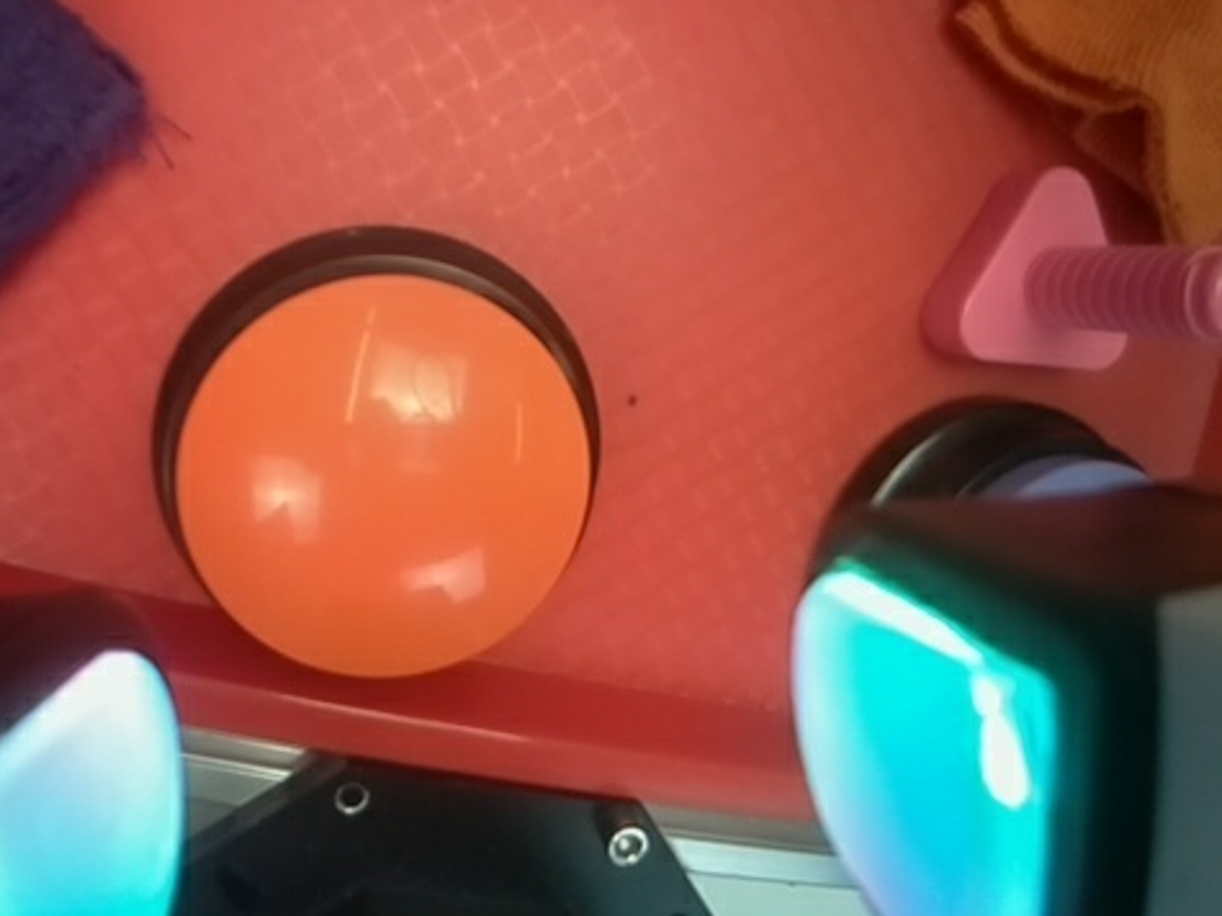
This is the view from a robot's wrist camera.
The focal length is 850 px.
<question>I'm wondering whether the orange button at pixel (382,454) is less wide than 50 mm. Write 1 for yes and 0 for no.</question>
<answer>0</answer>
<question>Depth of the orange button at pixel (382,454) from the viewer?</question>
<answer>around 14 cm</answer>
